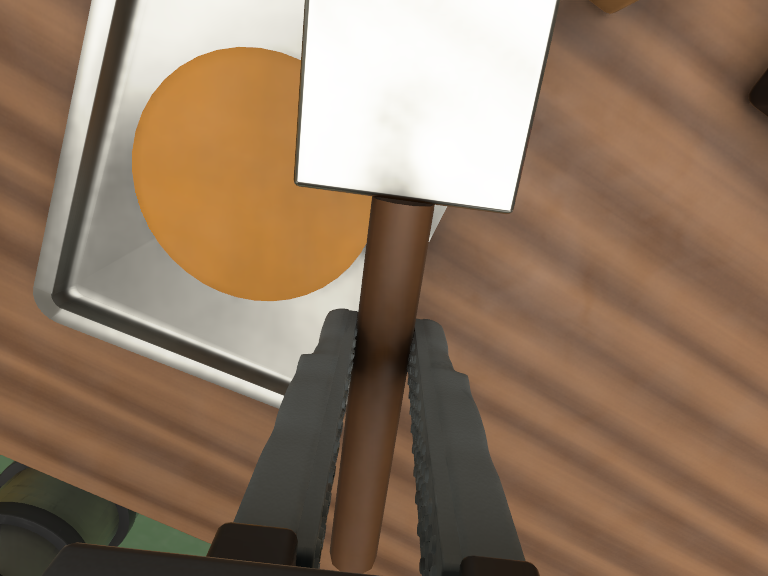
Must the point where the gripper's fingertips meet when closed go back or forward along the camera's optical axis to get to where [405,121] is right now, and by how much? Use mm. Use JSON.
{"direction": "back", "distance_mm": 36}

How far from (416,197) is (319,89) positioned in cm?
4.2

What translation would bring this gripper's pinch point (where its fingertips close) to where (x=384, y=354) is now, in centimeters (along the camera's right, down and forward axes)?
(0.0, 0.5, -1.9)

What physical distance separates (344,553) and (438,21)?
190 millimetres

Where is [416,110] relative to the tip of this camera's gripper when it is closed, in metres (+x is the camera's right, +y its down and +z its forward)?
(0.010, -0.069, -0.037)

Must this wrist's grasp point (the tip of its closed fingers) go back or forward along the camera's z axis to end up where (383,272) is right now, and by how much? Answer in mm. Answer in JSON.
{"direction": "back", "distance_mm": 28}

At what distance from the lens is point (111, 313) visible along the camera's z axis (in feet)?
1.009

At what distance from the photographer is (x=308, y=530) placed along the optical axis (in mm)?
74

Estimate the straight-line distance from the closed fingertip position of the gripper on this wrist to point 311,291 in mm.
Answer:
134

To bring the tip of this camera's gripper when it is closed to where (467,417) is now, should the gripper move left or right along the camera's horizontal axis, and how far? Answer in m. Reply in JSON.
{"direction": "right", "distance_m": 0.021}

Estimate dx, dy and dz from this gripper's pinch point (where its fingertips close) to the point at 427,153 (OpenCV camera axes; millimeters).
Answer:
(13, -58, -33)

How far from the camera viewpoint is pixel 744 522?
0.367 metres

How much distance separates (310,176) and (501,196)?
59 millimetres

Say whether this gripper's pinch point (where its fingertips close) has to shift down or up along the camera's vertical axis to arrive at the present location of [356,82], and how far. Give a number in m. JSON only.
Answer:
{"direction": "up", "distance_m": 0.077}

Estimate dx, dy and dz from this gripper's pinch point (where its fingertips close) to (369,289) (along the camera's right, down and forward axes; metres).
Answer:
(-0.004, -0.017, -0.023)

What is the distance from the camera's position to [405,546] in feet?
1.251

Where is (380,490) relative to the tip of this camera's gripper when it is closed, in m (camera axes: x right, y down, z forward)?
(-0.001, 0.060, 0.002)

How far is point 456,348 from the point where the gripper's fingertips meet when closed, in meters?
0.161

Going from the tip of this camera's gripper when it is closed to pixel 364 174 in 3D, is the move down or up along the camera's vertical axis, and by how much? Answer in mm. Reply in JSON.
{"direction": "up", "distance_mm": 52}

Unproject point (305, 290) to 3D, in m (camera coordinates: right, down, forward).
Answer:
(-0.051, 0.002, 0.291)
